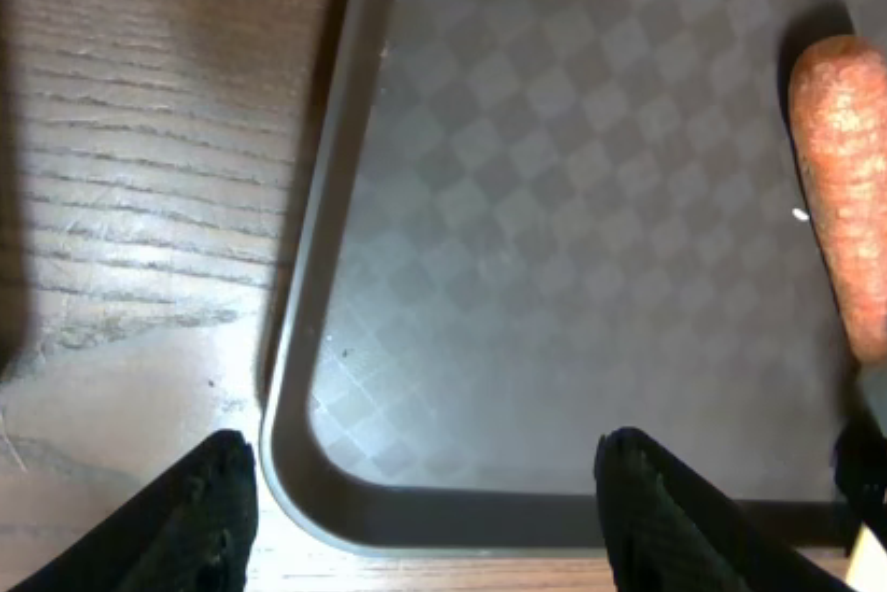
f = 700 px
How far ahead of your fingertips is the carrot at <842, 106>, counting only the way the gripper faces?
I'd say 11.2 cm.
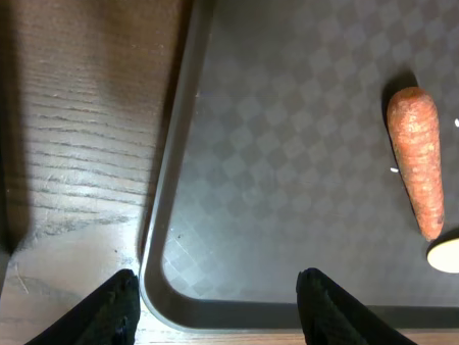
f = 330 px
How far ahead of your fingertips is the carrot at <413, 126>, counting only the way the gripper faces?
I'd say 11.2 cm.
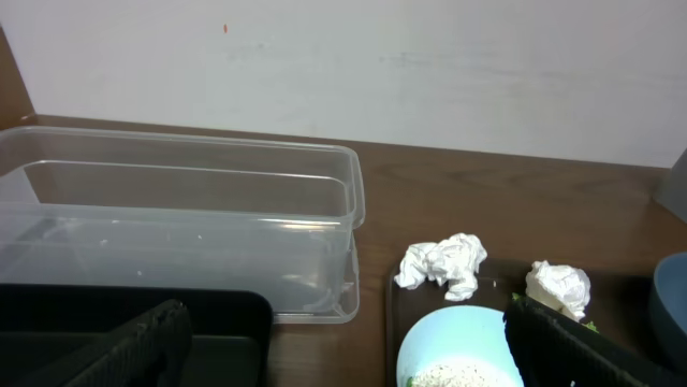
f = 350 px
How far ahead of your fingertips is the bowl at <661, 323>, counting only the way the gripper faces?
I'd say 12.8 cm.
